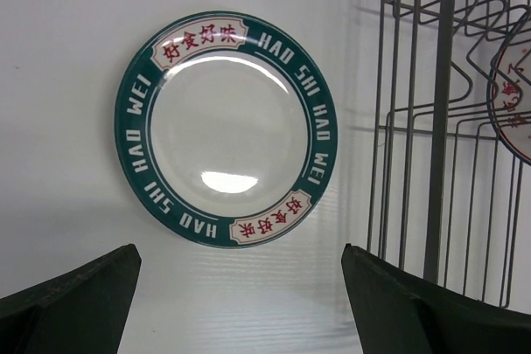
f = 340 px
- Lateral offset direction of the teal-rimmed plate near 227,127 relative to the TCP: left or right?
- Left
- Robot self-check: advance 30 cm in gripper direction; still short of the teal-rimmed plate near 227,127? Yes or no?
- No
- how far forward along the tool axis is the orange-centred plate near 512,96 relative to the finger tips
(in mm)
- 221 mm
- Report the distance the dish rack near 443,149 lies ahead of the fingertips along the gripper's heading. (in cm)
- 8.5 cm
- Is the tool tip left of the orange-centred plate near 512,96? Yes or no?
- Yes
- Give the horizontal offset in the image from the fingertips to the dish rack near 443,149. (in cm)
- Right: 12.7 cm
